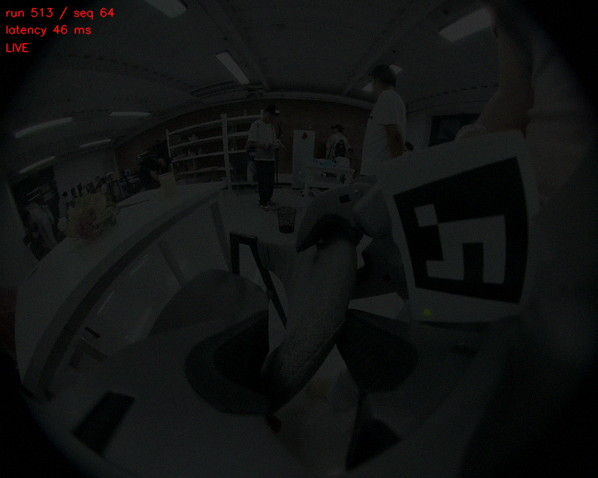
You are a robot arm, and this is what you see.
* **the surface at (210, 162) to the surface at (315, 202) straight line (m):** 4.8
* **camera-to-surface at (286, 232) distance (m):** 1.8
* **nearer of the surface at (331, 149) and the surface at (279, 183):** surface at (331, 149)
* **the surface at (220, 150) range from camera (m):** 3.3
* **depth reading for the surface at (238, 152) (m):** 3.2
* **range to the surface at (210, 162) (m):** 3.4
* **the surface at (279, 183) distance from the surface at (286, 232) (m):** 2.8
